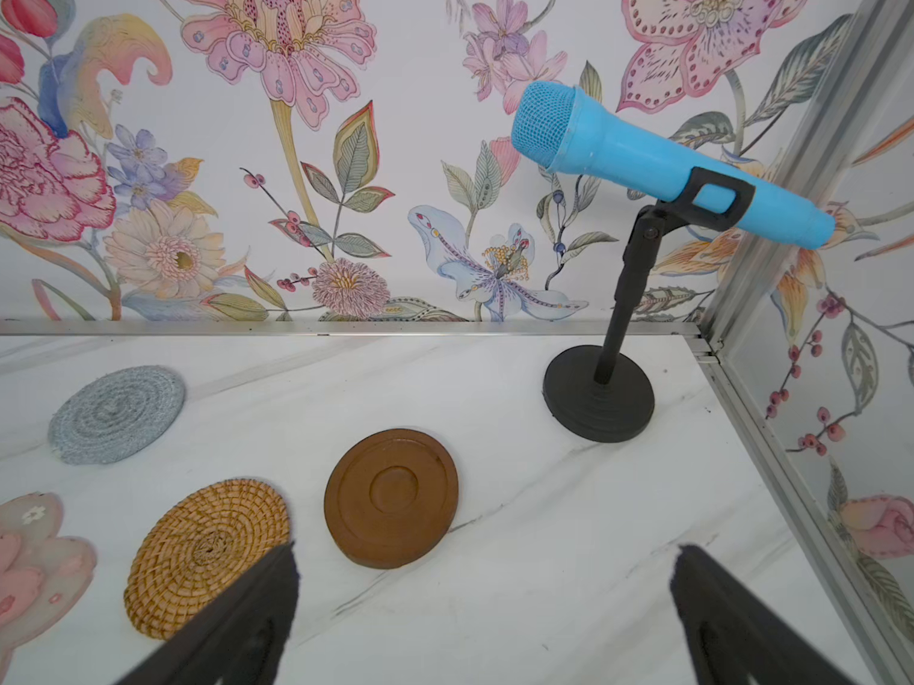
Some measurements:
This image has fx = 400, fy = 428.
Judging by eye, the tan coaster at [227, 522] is 31.5 cm from the camera.
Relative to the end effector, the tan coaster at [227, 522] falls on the left.
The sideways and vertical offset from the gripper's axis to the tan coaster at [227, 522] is 20.3 cm left and 16.8 cm down.
